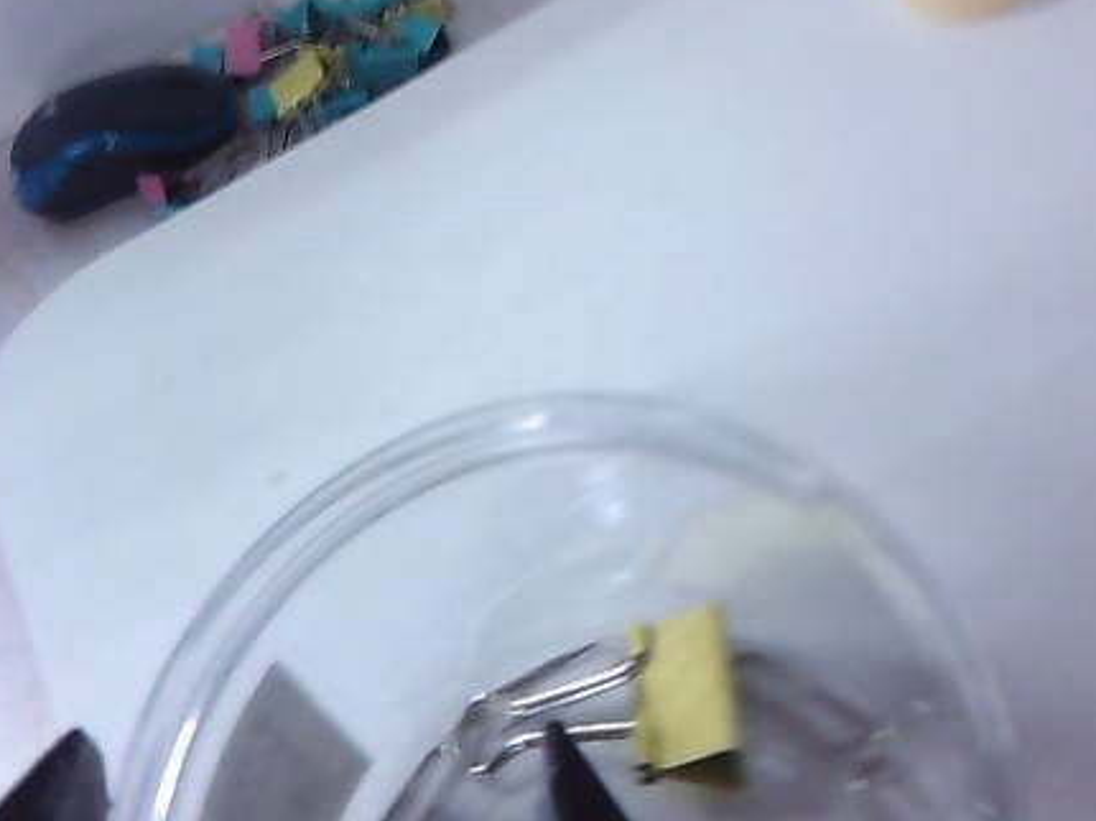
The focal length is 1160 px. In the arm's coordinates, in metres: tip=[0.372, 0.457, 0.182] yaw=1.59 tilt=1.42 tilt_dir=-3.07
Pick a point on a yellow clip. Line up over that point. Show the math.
Yellow clip: pixel (689, 689)
Spot straight below the gripper: below the picture
Gap right in the picture ≈ 0.020 m
Gap up in the picture ≈ 0.049 m
Picture right, in the arm's axes = (cos(yaw), sin(yaw)) = (cos(1.59), sin(1.59)) = (-0.019, 1.000)
Picture up, in the arm's axes = (-sin(yaw), cos(yaw)) = (-1.000, -0.019)
Move = gap right · picture right + gap up · picture up = 0.020 · (-0.019, 1.000) + 0.049 · (-1.000, -0.019) = (-0.049, 0.019) m
New position = tip + move = (0.372, 0.457) + (-0.049, 0.019) = (0.323, 0.476) m
Length of the move = √((-0.049)² + 0.019²) = 0.053 m
Already lined up (within 0.02 m)? 0.053 ≥ 0.02, so no
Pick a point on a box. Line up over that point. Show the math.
Box: pixel (342, 498)
Spot straight below the gripper: below the picture
Gap right in the picture ≈ -0.018 m
Gap up in the picture ≈ 0.056 m
Picture right, in the arm's axes = (cos(yaw), sin(yaw)) = (cos(1.59), sin(1.59)) = (-0.019, 1.000)
Picture up, in the arm's axes = (-sin(yaw), cos(yaw)) = (-1.000, -0.019)
Move = gap right · picture right + gap up · picture up = -0.018 · (-0.019, 1.000) + 0.056 · (-1.000, -0.019) = (-0.056, -0.019) m
New position = tip + move = (0.372, 0.457) + (-0.056, -0.019) = (0.316, 0.438) m
Length of the move = √((-0.056)² + (-0.019)²) = 0.059 m
Already lined up (within 0.02 m)? 0.059 ≥ 0.02, so no
